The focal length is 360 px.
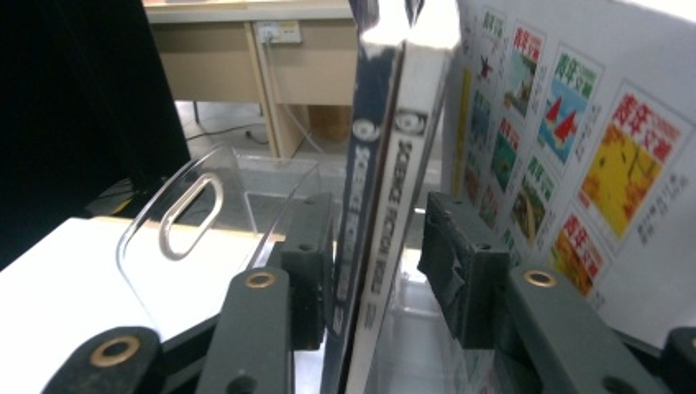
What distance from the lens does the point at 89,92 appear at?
122.4cm

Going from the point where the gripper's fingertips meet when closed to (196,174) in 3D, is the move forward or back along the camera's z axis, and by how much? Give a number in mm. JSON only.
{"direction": "forward", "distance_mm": 163}

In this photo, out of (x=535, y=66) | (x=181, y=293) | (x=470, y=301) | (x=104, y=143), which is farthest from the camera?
(x=104, y=143)

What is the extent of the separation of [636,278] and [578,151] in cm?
3.8

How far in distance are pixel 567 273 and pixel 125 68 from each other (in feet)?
4.669

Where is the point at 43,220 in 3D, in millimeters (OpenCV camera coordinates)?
(-1058, 80, 1230)

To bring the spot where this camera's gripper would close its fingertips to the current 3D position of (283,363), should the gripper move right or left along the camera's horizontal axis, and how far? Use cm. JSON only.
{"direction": "left", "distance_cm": 1.8}

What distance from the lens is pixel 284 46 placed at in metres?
1.427

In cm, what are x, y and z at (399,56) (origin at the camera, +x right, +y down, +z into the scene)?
(0.8, -2.1, 5.3)

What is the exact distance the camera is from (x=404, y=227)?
0.067m

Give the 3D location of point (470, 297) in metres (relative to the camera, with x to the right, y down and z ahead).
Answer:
(0.026, 0.021, 0.076)

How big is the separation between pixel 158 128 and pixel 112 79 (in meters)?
0.210

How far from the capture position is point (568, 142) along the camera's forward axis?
0.106 meters

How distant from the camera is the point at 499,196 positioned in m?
0.161

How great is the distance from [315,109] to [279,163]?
1651 millimetres

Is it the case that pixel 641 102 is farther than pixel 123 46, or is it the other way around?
pixel 123 46

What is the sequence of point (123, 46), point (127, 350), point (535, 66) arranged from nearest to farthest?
point (127, 350) < point (535, 66) < point (123, 46)

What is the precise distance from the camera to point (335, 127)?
1947 mm

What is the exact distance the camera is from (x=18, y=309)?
1.167 ft

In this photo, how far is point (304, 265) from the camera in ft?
0.237

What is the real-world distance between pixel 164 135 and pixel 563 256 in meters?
1.464

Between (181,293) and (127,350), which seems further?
(181,293)

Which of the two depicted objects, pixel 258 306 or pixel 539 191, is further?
pixel 539 191

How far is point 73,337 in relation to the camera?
1.068 ft

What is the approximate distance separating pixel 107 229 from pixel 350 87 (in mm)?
1187

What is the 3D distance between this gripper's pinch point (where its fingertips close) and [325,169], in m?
0.197

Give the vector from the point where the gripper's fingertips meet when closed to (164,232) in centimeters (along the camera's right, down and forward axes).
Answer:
(-13.4, 1.7, 13.1)
